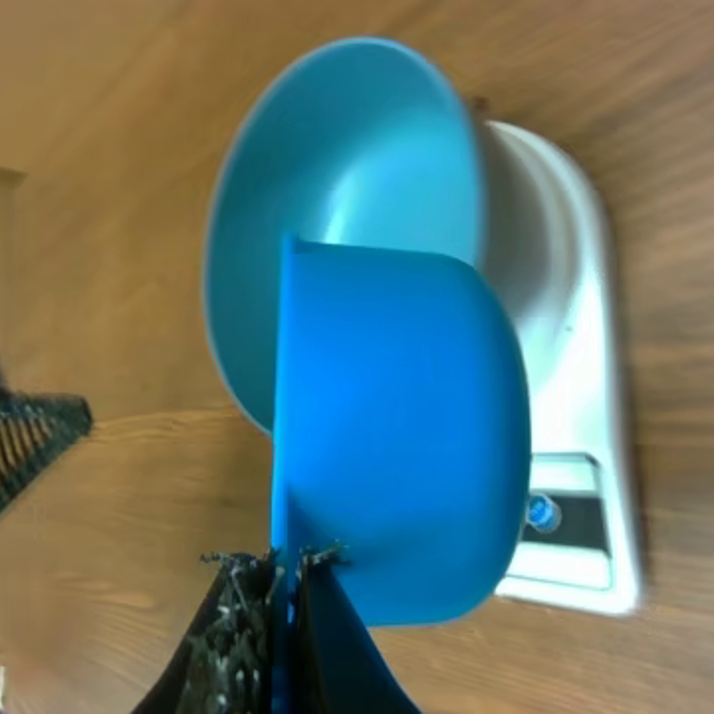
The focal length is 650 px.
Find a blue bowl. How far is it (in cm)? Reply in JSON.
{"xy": [403, 387], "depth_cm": 10.4}
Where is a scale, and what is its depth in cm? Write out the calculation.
Position in the image: (548, 270)
Endpoints: (549, 143), (569, 608)
Size in the image = √((569 - 549)² + (608 - 143)²) = 465 px
Actual size ≈ 19.5 cm
Depth = focal length · actual size / size in the image = 650 · 19.5 / 465 = 27.3 cm
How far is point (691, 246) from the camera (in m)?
0.250
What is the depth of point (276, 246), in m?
0.341
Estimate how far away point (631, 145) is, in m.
0.269
